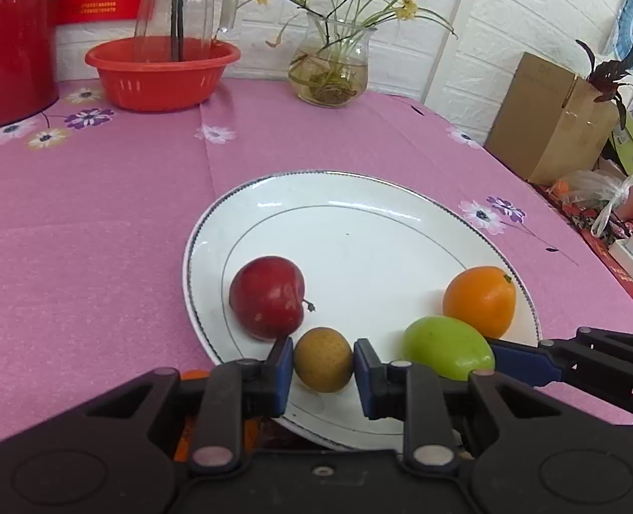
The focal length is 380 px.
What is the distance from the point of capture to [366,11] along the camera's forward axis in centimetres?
46.2

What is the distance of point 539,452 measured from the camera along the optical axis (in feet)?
0.174

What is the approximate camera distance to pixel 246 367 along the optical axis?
0.104m

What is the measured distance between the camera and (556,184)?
2.070 ft

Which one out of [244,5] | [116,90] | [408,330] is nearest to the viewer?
[408,330]

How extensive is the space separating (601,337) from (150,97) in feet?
1.382

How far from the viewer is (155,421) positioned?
0.069 metres

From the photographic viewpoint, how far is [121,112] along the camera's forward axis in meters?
0.349

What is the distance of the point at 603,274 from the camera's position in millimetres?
322

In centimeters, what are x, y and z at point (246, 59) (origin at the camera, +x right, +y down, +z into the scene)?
(-10.4, -28.8, 48.7)

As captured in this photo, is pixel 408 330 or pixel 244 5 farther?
pixel 244 5

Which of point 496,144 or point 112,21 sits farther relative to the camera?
point 496,144

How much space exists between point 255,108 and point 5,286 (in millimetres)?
334

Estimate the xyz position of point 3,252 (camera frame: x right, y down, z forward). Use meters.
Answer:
(-0.203, -0.003, 0.179)

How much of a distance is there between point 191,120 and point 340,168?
0.546 feet

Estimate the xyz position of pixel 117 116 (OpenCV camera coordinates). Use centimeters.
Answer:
(-21.3, -15.0, 34.0)

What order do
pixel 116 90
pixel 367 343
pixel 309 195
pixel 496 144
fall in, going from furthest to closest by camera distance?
1. pixel 496 144
2. pixel 116 90
3. pixel 309 195
4. pixel 367 343

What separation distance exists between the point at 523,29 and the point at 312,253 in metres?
0.704

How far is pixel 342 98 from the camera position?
46.0 centimetres

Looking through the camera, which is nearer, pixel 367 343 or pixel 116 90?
pixel 367 343

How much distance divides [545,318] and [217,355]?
0.241m

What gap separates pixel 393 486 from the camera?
5.3cm

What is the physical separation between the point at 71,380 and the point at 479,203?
371mm
